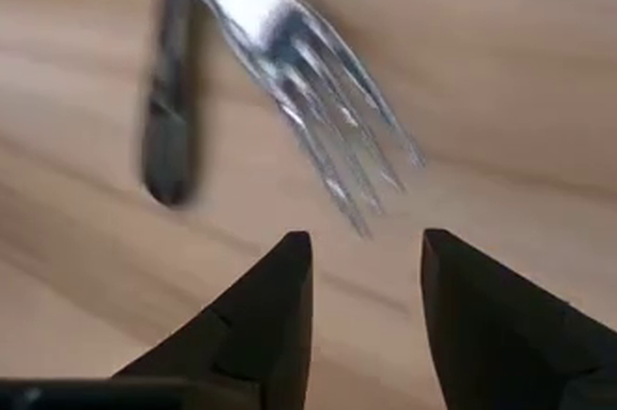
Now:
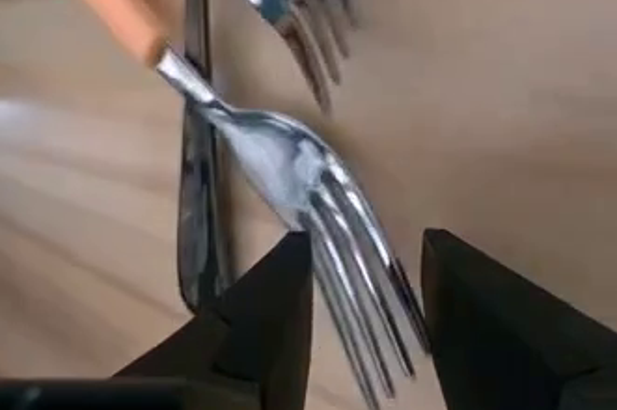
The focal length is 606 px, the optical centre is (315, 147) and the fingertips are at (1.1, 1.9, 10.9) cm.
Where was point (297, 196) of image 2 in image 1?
[282, 72]
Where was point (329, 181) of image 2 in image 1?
[321, 50]
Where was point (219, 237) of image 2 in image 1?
[189, 118]
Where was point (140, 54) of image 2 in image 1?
out of view
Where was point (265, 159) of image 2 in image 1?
[250, 36]
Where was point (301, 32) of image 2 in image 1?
out of view
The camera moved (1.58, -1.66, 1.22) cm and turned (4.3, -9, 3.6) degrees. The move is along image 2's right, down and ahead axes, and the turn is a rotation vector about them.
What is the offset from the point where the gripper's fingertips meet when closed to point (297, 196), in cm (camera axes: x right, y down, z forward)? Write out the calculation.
In image 1: (282, 72)
Lens distortion: small
Without the rotation = (282, 72) rotated by (-4.3, 9, -3.6) degrees = (374, 117)
Disparity in y = 117 - 196 = -79 px
Pixels from centre = 117 - 147 = -30 px
Depth = (focal length * move down - pixels from centre * move ahead) / disparity = (606 * (-1.66) - (-30) * 1.22) / (-79) = (-1005.96 - (-36.6)) / (-79) = -969.36 / (-79) = 12.3 cm
Right of the camera = (x - centre x) * depth / focal length = (297 - 315) * 12.3 / 606 = -0.4 cm
Down from the camera = (y - centre y) * depth / focal length = (196 - 147) * 12.3 / 606 = 1.0 cm
From the fingertips = (right, down, depth) - fingertips = (-0.4, 1.0, 12.3) - (1.1, 1.9, 10.9) = (-1.5, -0.9, 1.4) cm
Between the fingers? no
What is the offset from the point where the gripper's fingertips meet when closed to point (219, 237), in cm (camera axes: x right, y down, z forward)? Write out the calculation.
In image 1: (189, 118)
Lens distortion: small
Without the rotation = (189, 118) rotated by (-4.3, 9, -3.6) degrees = (286, 169)
Disparity in y = 169 - 237 = -68 px
Pixels from centre = 169 - 147 = 22 px
Depth = (focal length * move down - pixels from centre * move ahead) / disparity = (606 * (-1.66) - 22 * 1.22) / (-68) = (-1005.96 - 26.84) / (-68) = -1032.8 / (-68) = 15.2 cm
Right of the camera = (x - centre x) * depth / focal length = (219 - 315) * 15.2 / 606 = -2.4 cm
Down from the camera = (y - centre y) * depth / focal length = (237 - 147) * 15.2 / 606 = 2.3 cm
From the fingertips = (right, down, depth) - fingertips = (-2.4, 2.3, 15.2) - (1.1, 1.9, 10.9) = (-3.5, 0.4, 4.3) cm
Between the fingers? no
